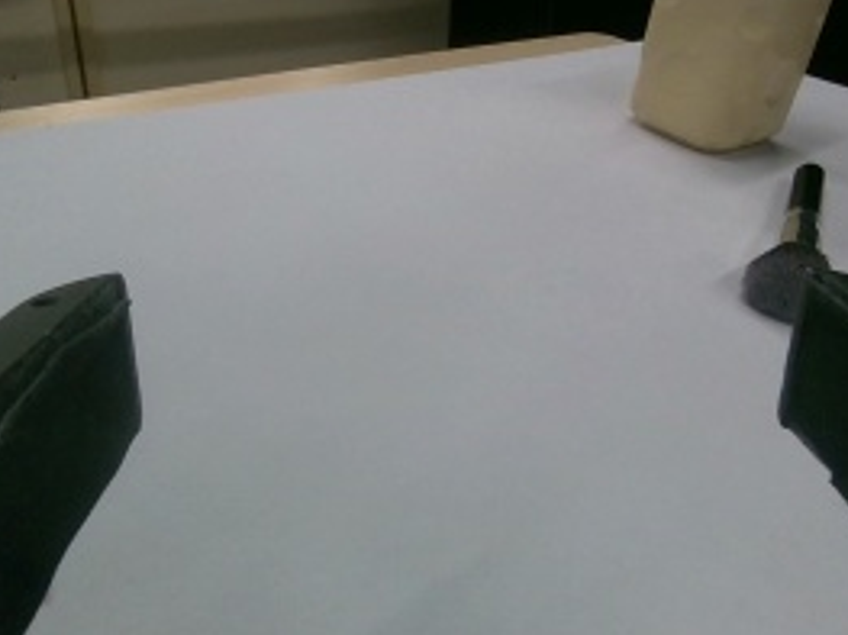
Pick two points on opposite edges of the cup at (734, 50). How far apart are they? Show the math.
True size ≈ 9.7 cm
Edges: (650, 28), (805, 70)
Apparent size = √((805 - 650)² + (70 - 28)²) = 161 px
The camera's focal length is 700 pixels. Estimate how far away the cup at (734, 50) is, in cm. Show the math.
Distance from the camera = focal length × true size / apparent size = 700 × 9.7 / 161 = 42.2 cm
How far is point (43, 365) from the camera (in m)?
0.072
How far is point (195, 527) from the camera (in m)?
0.188
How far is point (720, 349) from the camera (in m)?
0.273
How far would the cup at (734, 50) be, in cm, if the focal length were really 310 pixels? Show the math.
Distance from the camera = focal length × true size / apparent size = 310 × 9.7 / 161 = 18.7 cm
